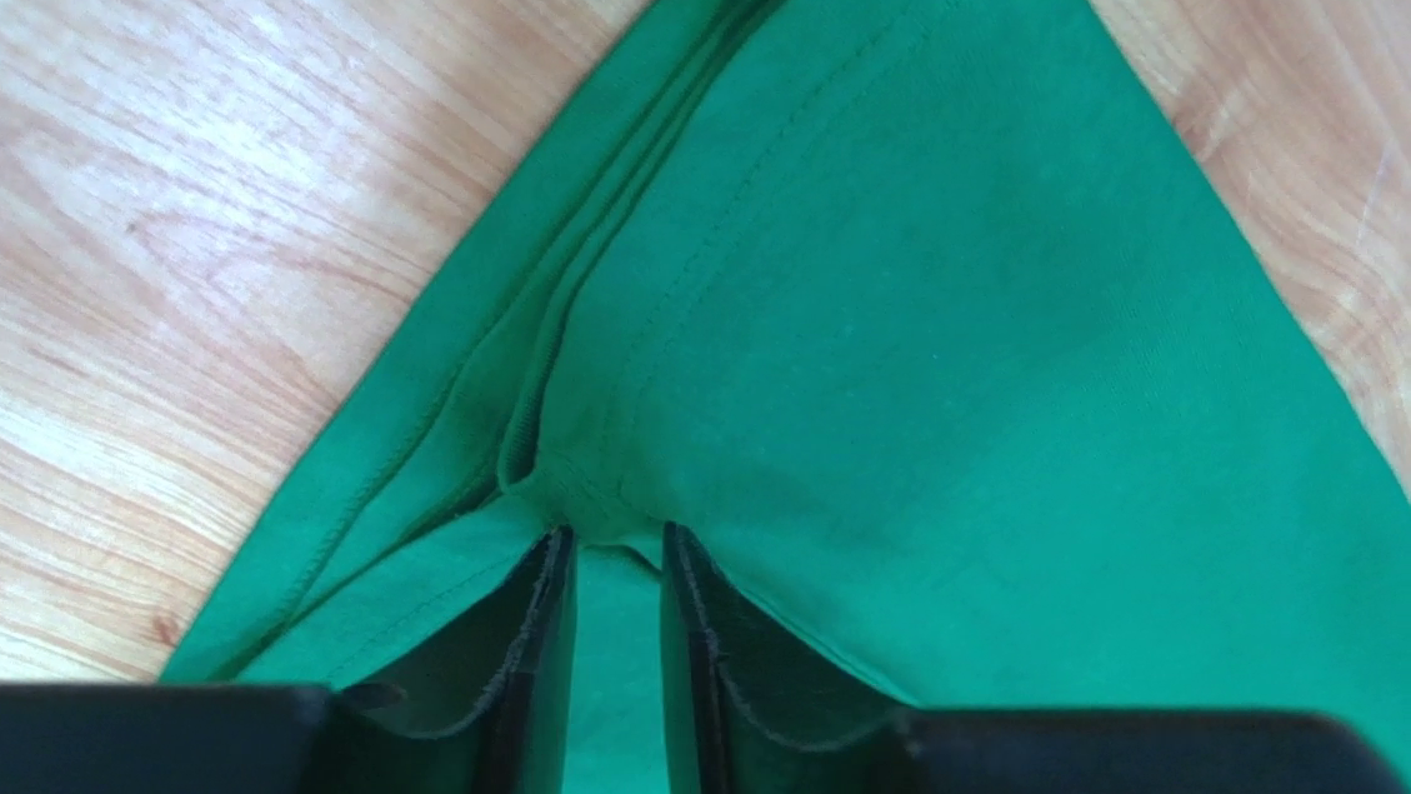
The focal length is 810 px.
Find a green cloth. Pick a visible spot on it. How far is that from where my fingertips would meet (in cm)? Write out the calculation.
Where the fingertips would meet: pixel (618, 545), depth: about 14.9 cm
Green cloth: pixel (846, 313), depth: about 16.0 cm
Ahead = object depth - fingertip depth = 16.0 - 14.9 = 1.1 cm
Right of the fingertips: about 4.5 cm
Down from the fingertips: about -4.4 cm
Total distance = sqrt(ahead^2 + right^2 + down^2) = sqrt(1.1^2 + 4.5^2 + (-4.4)^2) = 6.4 cm
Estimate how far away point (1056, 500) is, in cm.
19.8
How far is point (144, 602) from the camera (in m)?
0.17
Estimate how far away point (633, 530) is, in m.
0.17
